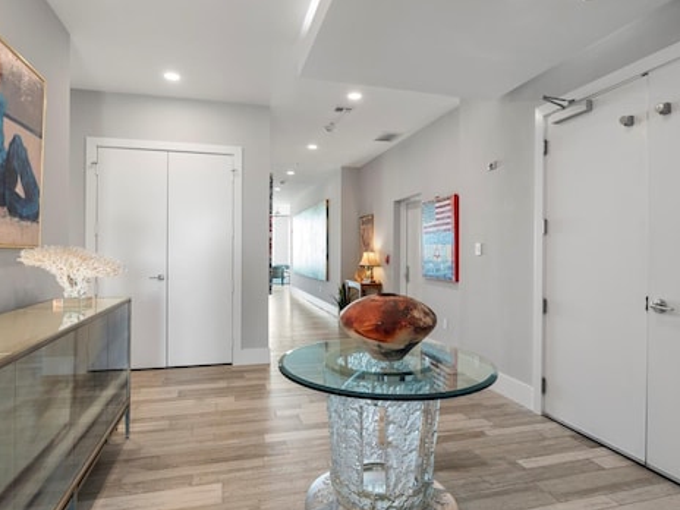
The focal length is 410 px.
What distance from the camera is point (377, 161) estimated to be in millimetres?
7132

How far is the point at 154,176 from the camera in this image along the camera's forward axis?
4.27 m

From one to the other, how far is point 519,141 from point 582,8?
4.14 feet

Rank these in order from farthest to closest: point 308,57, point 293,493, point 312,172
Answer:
point 312,172, point 308,57, point 293,493

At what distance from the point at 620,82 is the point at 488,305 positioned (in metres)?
2.03

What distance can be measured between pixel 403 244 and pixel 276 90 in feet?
10.4

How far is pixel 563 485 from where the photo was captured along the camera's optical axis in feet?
7.38

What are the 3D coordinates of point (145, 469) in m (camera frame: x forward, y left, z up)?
(2.39, 1.10, -1.21)

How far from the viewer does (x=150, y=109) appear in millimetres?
4250

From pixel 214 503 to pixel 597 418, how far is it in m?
2.41

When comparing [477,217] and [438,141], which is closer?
[477,217]

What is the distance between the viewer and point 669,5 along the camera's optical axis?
226 centimetres

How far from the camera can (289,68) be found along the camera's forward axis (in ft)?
11.7

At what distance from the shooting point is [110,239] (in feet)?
13.7

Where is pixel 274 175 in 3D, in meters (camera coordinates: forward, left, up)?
(8.66, 1.38, 1.70)

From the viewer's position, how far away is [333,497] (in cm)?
208

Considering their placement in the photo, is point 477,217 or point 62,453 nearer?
point 62,453

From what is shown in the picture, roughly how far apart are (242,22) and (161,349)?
321 cm

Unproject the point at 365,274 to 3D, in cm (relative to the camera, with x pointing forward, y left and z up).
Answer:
(697, -43, -32)

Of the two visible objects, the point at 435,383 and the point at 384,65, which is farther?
the point at 384,65

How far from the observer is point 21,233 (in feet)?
7.46

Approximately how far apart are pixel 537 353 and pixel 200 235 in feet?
11.1

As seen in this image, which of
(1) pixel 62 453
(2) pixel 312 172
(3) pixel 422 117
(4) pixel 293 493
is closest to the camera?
(1) pixel 62 453
